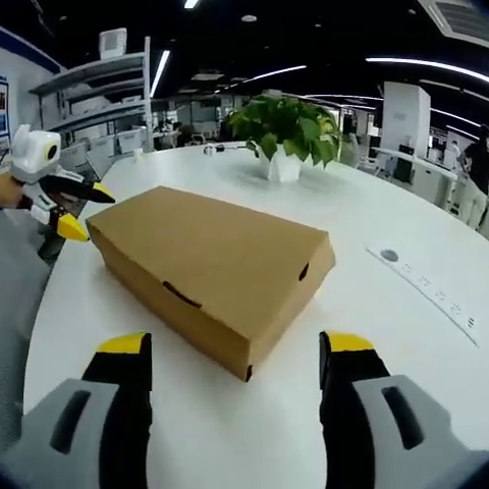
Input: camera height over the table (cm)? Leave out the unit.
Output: 20.3
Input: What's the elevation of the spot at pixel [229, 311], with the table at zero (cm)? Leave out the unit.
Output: 9.2
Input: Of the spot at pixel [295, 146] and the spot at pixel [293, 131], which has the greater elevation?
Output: spot at pixel [293, 131]
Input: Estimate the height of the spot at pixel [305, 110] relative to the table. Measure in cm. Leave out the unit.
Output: 23.7
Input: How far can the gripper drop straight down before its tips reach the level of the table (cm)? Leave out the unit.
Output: 8.7
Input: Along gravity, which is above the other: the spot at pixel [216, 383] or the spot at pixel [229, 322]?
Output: spot at pixel [229, 322]
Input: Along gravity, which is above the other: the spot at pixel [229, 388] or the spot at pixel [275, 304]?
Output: spot at pixel [275, 304]
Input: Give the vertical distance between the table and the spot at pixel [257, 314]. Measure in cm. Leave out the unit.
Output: 9.2
